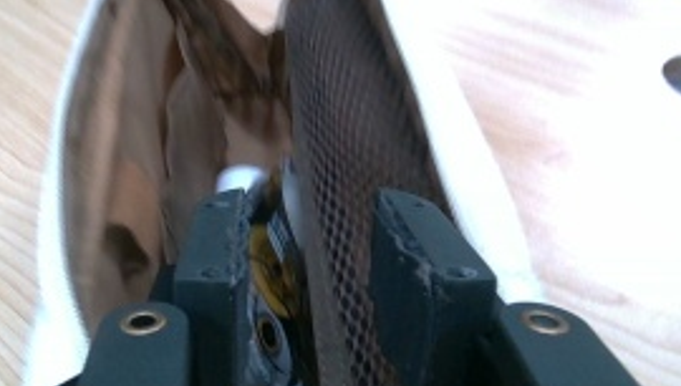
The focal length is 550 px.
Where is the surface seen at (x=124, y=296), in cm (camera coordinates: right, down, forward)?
(-4.7, 2.3, 11.5)

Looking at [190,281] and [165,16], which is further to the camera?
[165,16]

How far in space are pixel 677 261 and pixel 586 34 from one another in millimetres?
159

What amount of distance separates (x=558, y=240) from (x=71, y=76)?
0.654 ft

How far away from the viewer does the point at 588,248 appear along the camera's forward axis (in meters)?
0.241

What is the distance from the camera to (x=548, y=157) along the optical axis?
0.899 ft

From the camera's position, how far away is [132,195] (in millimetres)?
130

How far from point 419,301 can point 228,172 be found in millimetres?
171

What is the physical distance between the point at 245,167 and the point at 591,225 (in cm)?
15.0

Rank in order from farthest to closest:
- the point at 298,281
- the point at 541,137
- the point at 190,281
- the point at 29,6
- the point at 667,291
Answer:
the point at 29,6, the point at 541,137, the point at 667,291, the point at 298,281, the point at 190,281

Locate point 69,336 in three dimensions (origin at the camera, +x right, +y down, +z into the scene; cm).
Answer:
(-4.0, 2.1, 7.6)

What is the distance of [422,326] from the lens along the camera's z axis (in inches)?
3.10

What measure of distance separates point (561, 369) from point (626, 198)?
21.9 centimetres

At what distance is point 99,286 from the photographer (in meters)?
0.104

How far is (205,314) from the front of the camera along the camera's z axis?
7.2cm

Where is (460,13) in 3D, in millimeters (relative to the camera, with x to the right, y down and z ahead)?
(72, -111, 353)

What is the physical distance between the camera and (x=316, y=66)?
19.0 cm

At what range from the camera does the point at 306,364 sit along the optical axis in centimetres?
16.9

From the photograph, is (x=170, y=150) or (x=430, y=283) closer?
(x=430, y=283)

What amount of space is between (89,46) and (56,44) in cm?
21.2

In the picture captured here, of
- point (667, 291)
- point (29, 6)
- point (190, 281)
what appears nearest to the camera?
point (190, 281)

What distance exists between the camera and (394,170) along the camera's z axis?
0.498ft

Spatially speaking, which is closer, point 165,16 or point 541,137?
point 165,16
